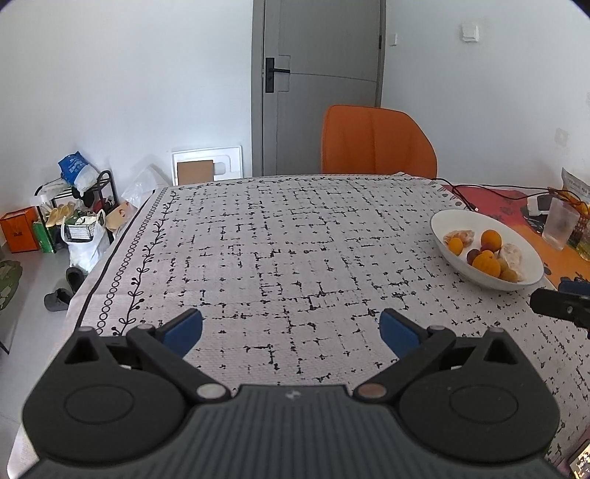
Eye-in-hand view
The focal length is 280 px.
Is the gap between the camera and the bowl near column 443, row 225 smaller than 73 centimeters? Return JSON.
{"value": true}

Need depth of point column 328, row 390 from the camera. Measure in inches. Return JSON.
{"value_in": 2.4}

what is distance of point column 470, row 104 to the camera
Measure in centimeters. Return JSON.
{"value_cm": 90.8}

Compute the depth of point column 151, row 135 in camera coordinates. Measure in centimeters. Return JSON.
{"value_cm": 150.6}

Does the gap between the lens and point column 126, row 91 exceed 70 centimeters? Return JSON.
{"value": true}

